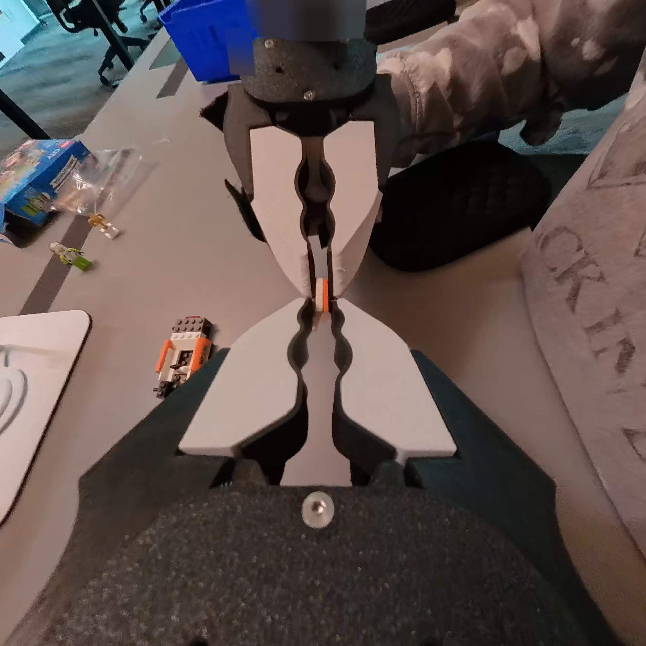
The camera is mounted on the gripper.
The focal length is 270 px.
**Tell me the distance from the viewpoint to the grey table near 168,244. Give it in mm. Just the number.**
359

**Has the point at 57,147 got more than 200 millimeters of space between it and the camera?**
yes

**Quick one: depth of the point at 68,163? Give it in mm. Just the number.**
445

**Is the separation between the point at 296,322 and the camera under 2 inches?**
no

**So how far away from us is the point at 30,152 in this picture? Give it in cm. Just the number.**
45.8

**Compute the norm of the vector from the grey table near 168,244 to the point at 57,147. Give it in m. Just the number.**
0.314

